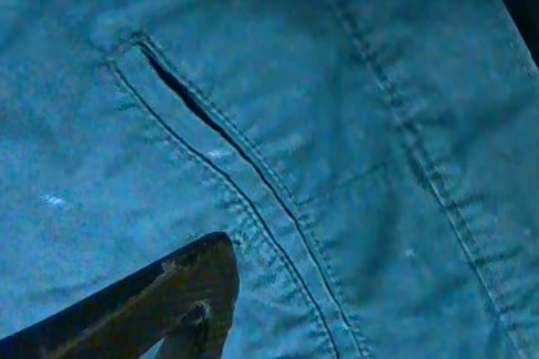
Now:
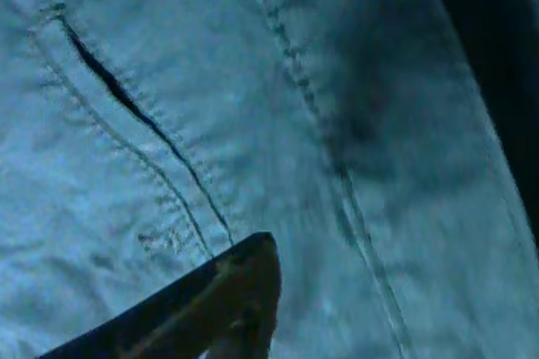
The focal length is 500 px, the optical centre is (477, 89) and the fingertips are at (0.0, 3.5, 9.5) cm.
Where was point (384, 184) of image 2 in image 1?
[448, 129]
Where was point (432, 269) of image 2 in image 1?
[496, 193]
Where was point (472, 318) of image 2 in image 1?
[534, 231]
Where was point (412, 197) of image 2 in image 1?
[473, 134]
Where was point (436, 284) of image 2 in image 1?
[501, 205]
